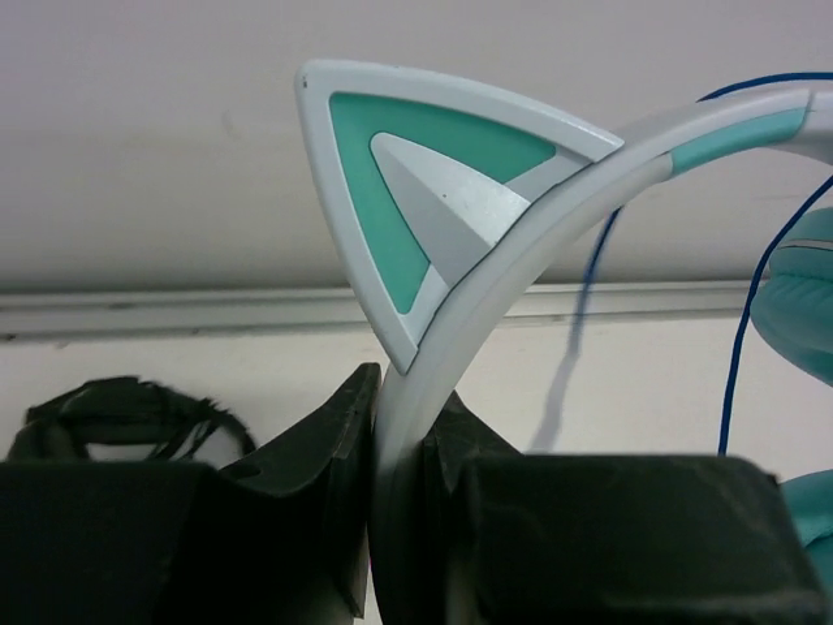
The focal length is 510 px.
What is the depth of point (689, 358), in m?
0.601
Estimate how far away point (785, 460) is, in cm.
57.4
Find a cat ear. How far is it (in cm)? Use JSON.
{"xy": [404, 169], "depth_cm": 9.6}
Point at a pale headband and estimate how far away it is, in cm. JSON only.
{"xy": [521, 248], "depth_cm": 9.1}
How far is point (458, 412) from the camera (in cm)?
10.5
